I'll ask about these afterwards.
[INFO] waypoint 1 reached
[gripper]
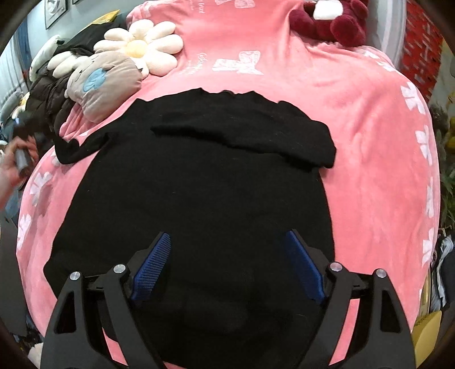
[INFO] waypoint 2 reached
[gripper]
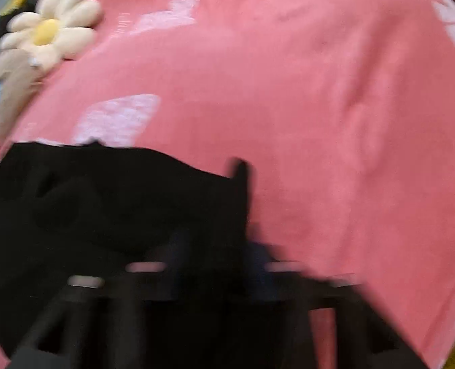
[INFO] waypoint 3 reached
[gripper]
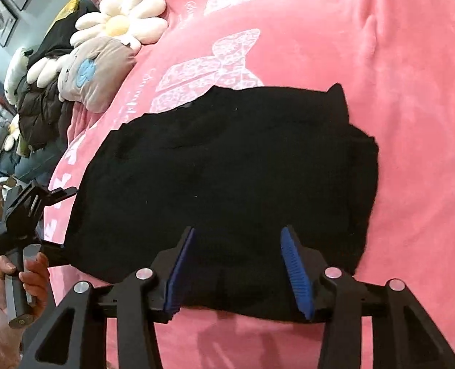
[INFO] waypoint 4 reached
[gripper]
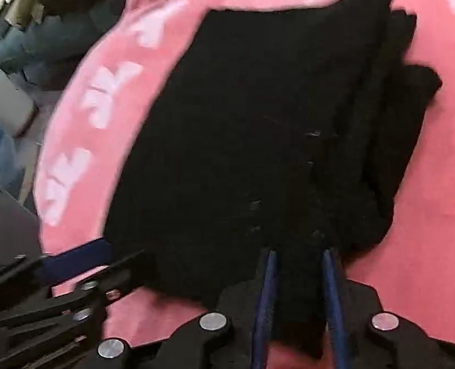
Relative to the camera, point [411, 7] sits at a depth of 22.5 centimetres.
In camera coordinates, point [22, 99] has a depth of 156.0 centimetres.
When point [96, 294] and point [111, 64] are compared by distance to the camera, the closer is point [96, 294].
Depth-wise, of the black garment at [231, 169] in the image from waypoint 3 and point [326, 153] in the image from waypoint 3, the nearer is point [326, 153] in the image from waypoint 3.
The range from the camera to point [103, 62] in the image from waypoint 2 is 30.0 centimetres.
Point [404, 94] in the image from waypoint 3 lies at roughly 20.8 centimetres from the camera.
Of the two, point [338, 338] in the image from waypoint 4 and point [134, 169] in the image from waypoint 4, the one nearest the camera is point [338, 338] in the image from waypoint 4.
